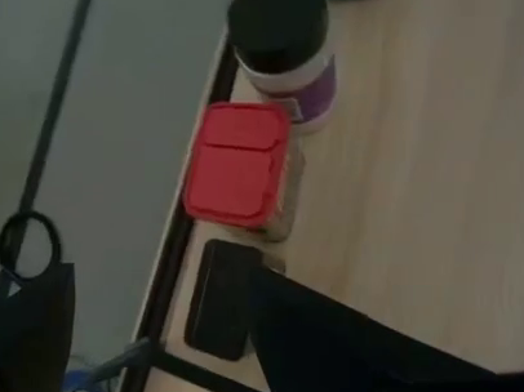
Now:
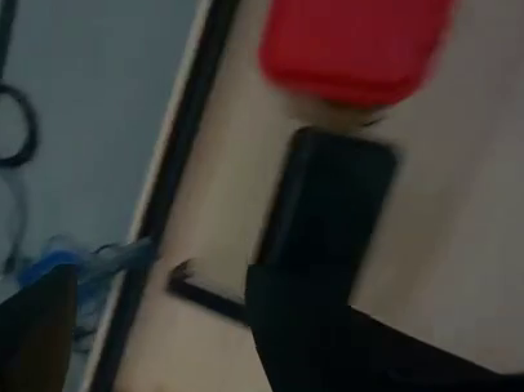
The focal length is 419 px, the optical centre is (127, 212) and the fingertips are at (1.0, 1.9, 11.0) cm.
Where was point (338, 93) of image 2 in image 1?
[228, 221]
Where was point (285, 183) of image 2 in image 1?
[200, 278]
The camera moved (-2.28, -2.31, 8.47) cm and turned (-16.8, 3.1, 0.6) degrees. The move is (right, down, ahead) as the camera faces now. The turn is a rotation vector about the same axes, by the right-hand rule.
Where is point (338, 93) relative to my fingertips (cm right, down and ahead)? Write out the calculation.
Match in image 1: (228, 221)
Lens distortion: small
With the camera's turn undone = (228, 221) rotated by (16.8, -3.1, -0.6) degrees = (207, 95)
Parallax in x = 207 − 338 = -131 px
Pixels from centre = 207 − 127 = 80 px
Depth = (focal length × move right − pixels from centre × move ahead) / parallax = (419 × (-2.28) − 80 × 8.47) / (-131) = (-955.32 − 677.6) / (-131) = -1632.92 / (-131) = 12.5 cm
Right of the camera = (x − centre x) × depth / focal length = (338 − 127) × 12.5 / 419 = 6.3 cm
Down from the camera = (y − centre y) × depth / focal length = (93 − 212) × 12.5 / 419 = -3.6 cm
Offset = (right, down, depth) − fingertips = (6.3, -3.6, 12.5) − (1.0, 1.9, 11.0) = (5.3, -5.5, 1.5) cm
Would the fingertips close on that exact spot? no
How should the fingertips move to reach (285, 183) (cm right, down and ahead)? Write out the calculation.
Match in image 1: (200, 278)
Lens distortion: small
With the camera's turn undone = (200, 278) rotated by (16.8, -3.1, -0.6) degrees = (177, 154)
Parallax in x = 177 − 285 = -108 px
Pixels from centre = 177 − 127 = 50 px
Depth = (focal length × move right − pixels from centre × move ahead) / parallax = (419 × (-2.28) − 50 × 8.47) / (-108) = (-955.32 − 423.5) / (-108) = -1378.82 / (-108) = 12.8 cm
Right of the camera = (x − centre x) × depth / focal length = (285 − 127) × 12.8 / 419 = 4.8 cm
Down from the camera = (y − centre y) × depth / focal length = (183 − 212) × 12.8 / 419 = -0.9 cm
Offset = (right, down, depth) − fingertips = (4.8, -0.9, 12.8) − (1.0, 1.9, 11.0) = (3.8, -2.8, 1.8) cm
Would the fingertips close on that exact spot? no
